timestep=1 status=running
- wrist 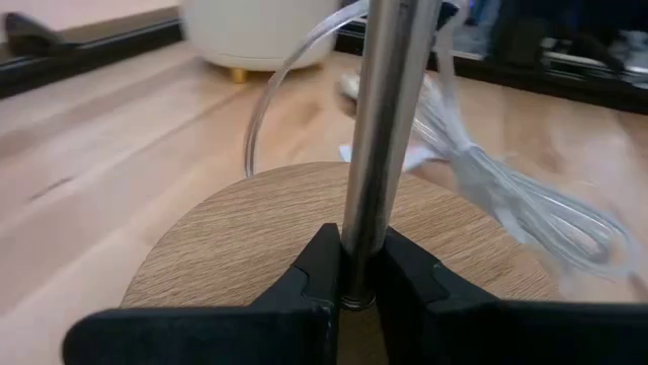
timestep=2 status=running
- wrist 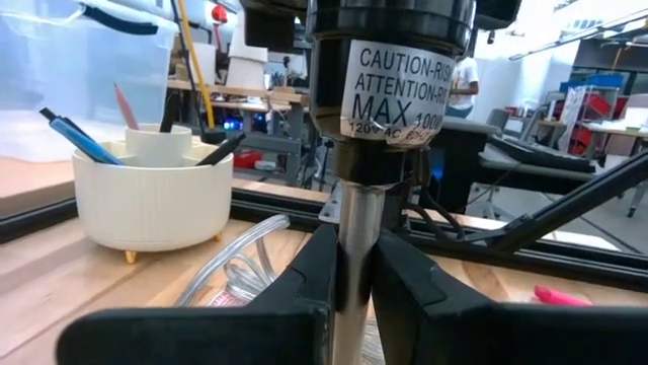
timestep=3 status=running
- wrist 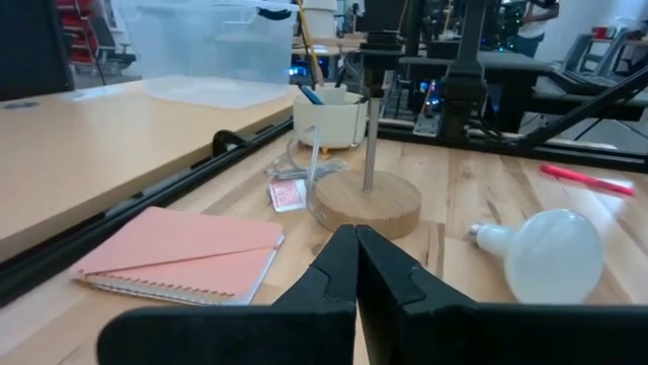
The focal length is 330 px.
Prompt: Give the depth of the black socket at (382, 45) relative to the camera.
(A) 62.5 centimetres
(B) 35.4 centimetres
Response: B

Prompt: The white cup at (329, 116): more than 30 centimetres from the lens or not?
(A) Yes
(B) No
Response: A

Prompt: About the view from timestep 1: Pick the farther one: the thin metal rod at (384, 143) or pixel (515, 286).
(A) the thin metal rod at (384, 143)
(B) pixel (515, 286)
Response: B

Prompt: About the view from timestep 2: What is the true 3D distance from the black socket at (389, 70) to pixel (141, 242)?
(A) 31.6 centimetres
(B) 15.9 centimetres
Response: A

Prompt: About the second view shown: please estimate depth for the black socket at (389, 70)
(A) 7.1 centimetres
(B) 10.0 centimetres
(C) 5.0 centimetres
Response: A

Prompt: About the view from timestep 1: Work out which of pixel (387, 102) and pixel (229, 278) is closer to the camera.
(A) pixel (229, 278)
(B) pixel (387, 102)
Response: B

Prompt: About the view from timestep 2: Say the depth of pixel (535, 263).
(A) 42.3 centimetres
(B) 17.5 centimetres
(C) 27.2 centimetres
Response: A

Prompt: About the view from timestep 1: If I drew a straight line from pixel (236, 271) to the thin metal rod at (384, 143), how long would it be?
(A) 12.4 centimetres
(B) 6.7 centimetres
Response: B

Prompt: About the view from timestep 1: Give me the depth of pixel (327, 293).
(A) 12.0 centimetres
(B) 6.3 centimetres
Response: B

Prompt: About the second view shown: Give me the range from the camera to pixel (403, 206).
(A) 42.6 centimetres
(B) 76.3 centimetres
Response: A

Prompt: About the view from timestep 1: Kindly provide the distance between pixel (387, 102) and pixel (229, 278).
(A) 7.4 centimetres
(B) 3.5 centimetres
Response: A

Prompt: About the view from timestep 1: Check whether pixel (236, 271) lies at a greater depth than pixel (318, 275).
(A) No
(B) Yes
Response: B

